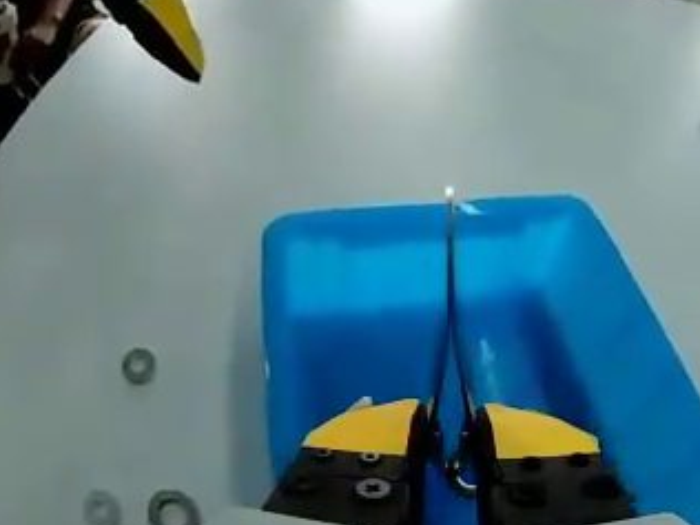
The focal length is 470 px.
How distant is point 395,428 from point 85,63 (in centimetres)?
41.4

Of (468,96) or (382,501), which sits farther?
(468,96)

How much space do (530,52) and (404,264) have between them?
0.993 ft

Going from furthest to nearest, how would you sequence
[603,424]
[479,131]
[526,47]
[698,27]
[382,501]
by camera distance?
1. [698,27]
2. [526,47]
3. [479,131]
4. [603,424]
5. [382,501]

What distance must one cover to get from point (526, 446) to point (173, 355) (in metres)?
0.143

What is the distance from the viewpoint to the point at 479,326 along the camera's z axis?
0.186 m

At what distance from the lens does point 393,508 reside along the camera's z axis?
0.230ft

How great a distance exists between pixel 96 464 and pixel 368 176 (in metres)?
0.196

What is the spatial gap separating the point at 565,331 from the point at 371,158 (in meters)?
0.145

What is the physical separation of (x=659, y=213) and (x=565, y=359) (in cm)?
13.1

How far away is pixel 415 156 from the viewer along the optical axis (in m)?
0.263

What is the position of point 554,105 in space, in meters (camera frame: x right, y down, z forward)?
(0.149, -0.115, 0.307)

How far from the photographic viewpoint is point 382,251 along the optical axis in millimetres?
168

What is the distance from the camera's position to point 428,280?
18.2 centimetres

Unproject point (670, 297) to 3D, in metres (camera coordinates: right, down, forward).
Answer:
(0.155, 0.023, 0.192)

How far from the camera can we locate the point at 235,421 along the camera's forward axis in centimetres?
16.4

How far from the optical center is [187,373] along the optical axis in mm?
176

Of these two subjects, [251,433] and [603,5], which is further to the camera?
[603,5]

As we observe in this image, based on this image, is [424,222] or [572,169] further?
[572,169]

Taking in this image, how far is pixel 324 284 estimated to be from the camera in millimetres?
175

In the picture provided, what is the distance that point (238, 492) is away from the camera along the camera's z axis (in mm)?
147

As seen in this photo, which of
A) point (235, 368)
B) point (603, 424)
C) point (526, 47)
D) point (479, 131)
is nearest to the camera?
point (603, 424)

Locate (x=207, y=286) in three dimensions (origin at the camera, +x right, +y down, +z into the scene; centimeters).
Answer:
(-6.4, 1.2, 20.3)
